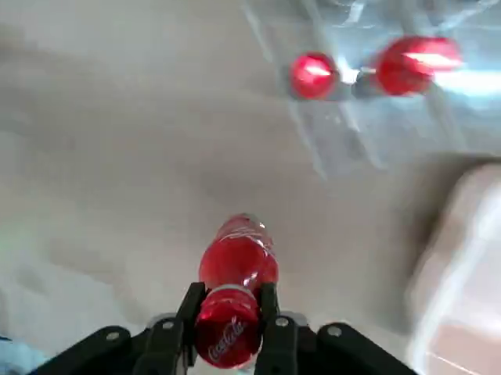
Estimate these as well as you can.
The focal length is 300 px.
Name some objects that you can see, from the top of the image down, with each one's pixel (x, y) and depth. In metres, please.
1. shiny red ball: [313, 75]; 0.312 m
2. clear plastic tray: [353, 128]; 0.475 m
3. pale pink container: [454, 294]; 0.512 m

